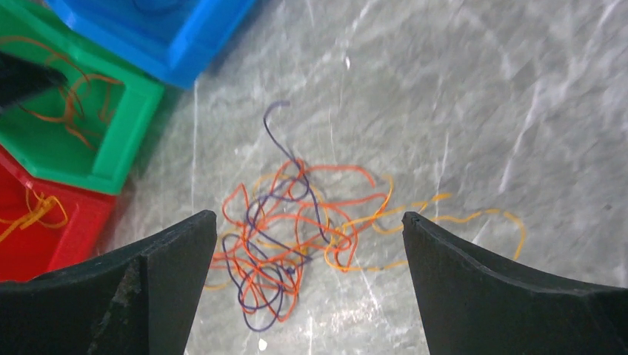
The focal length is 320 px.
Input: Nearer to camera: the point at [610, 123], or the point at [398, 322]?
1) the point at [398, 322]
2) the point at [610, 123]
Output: 2) the point at [610, 123]
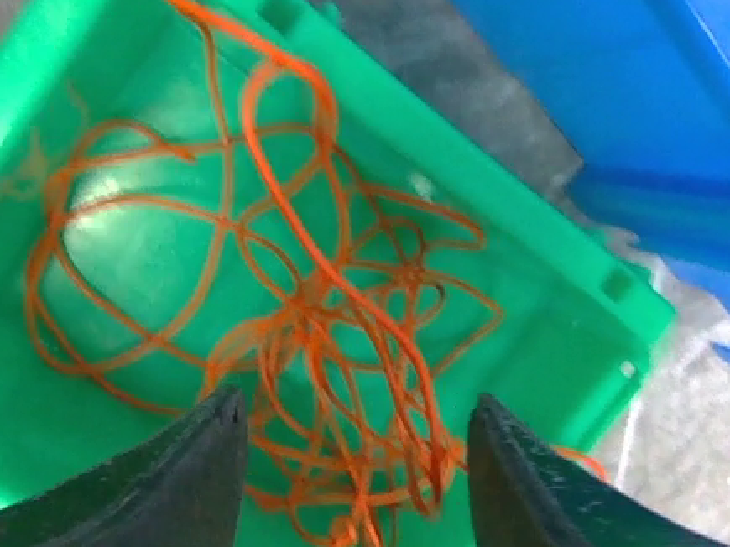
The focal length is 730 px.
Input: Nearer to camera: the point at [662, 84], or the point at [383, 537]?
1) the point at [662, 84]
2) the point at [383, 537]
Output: 1) the point at [662, 84]
